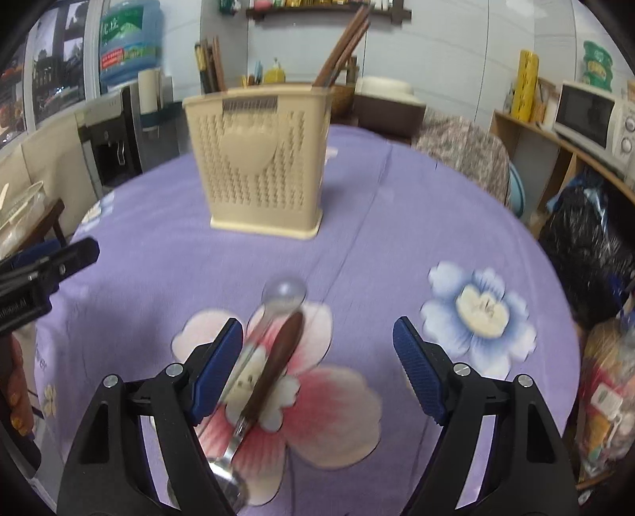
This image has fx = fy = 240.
between the spot at pixel <143, 252> and the spot at pixel <189, 159> which is further from camera
Answer:
the spot at pixel <189, 159>
How far apart are the spot at pixel <368, 95> and the spot at pixel <253, 323> in real space, point to point?
Answer:
I get 69.6 centimetres.
Depth reading at the spot at pixel <123, 212>?
Answer:
The depth is 29.9 centimetres.
Is the spot at pixel <253, 323> more remote from the camera than the spot at pixel <368, 99>? Write 1 for yes and 0 for no.
Answer:
0
